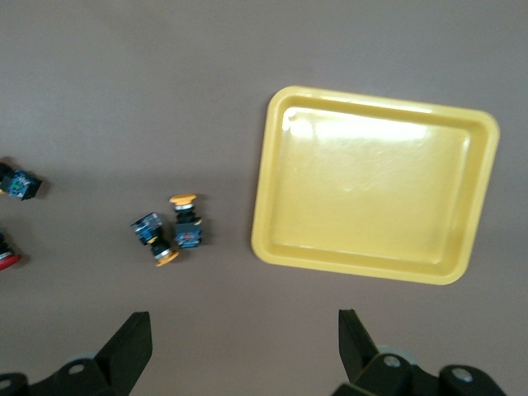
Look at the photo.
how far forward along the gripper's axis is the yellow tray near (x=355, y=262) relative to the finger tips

Still 12.7 inches.

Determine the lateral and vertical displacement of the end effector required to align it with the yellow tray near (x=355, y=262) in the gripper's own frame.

Move 6.0 inches to the right and 3.0 inches down.

